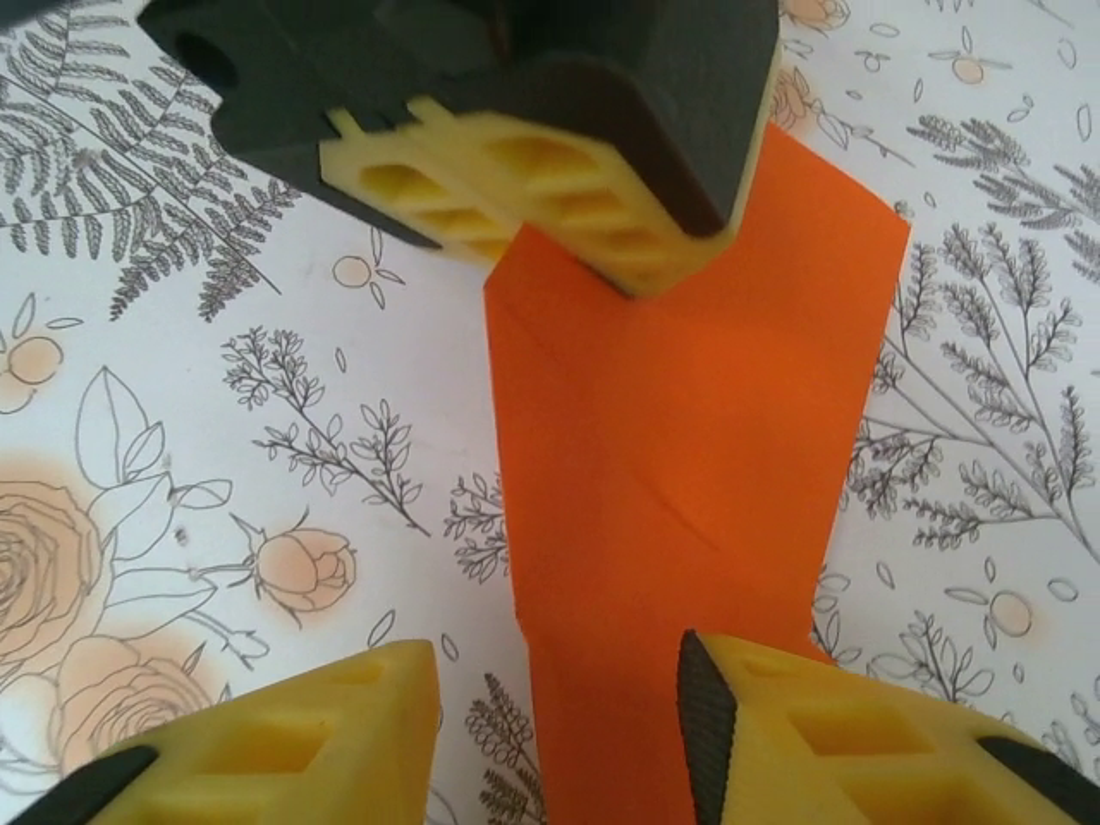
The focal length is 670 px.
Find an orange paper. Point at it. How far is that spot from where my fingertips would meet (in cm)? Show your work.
Where the fingertips would meet: pixel (563, 667), depth ≈ 9.3 cm
Orange paper: pixel (678, 428), depth ≈ 14.1 cm
Forward = object depth − fingertip depth = 14.1 − 9.3 = 4.8 cm
Right of the fingertips ≈ 2.5 cm
Down from the fingertips ≈ -3.2 cm
Distance = √(forward² + right² + down²) = √(4.8² + 2.5² + (-3.2)²) = 6.3 cm
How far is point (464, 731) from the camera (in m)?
0.124
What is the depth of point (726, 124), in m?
0.070
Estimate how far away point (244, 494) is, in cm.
13.4
